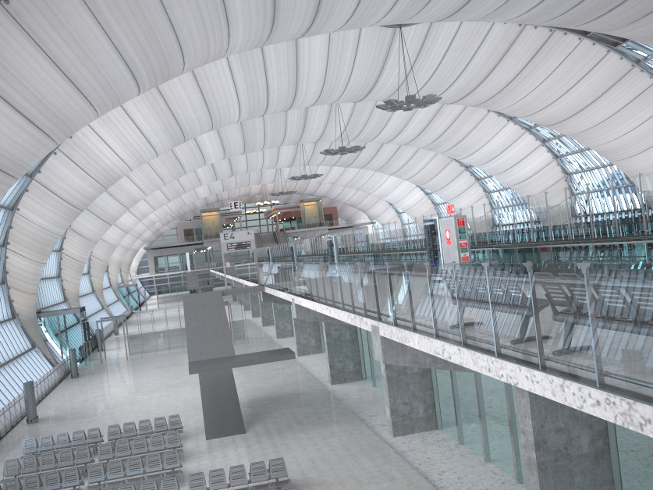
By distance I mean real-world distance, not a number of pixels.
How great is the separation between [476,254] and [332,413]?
1030cm

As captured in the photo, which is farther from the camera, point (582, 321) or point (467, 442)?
point (467, 442)

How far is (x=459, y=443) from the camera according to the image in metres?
21.1

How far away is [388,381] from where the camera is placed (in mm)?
22801

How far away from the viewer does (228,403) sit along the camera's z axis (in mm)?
27232

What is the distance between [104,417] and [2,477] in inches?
302

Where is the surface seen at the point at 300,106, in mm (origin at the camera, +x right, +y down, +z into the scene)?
(-1866, -10070, 50312)

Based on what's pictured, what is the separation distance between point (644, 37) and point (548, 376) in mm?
36525

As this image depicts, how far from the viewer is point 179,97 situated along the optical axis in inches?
1658

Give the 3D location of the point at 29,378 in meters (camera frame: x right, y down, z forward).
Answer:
(-16.74, 7.54, 39.33)

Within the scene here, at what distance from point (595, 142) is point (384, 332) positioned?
47.7m

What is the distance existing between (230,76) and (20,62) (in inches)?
774

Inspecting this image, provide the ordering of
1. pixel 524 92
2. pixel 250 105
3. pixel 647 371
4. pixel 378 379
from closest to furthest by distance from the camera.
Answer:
1. pixel 647 371
2. pixel 378 379
3. pixel 250 105
4. pixel 524 92

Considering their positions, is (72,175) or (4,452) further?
(72,175)

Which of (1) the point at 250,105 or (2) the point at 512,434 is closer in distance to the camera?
(2) the point at 512,434

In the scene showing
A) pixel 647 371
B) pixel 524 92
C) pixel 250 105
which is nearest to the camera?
pixel 647 371

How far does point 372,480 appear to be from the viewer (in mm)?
18692

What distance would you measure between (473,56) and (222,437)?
31.5 meters

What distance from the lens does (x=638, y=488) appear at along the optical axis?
12590 mm

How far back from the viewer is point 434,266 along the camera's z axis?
30.2 feet

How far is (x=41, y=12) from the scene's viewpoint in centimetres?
2262

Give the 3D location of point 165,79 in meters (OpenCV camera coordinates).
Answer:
(-7.03, -7.26, 30.40)

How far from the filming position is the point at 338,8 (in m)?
29.8
